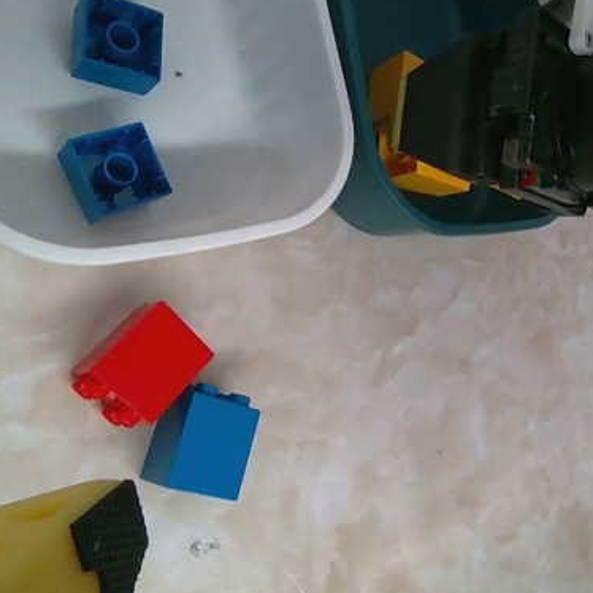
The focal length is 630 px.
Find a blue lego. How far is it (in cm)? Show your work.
Location: (118, 32)
Edge pixels: (107, 84), (128, 1)
Apparent span = √((128 − 107)² + (84 − 1)²) = 86 px
Physical span ≈ 3.5 cm
Distance = focal length × physical span ÷ apparent span = 630 × 3.5 ÷ 86 = 25.6 cm
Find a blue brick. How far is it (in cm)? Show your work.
Location: (202, 441)
Edge pixels: (188, 491), (216, 388)
Apparent span = √((216 − 188)² + (491 − 388)²) = 107 px
Physical span ≈ 4.2 cm
Distance = focal length × physical span ÷ apparent span = 630 × 4.2 ÷ 107 = 24.7 cm
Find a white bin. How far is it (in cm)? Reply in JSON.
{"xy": [248, 119], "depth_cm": 30.9}
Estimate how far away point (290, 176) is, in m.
0.283
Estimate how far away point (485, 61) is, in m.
0.264
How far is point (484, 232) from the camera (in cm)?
32.8
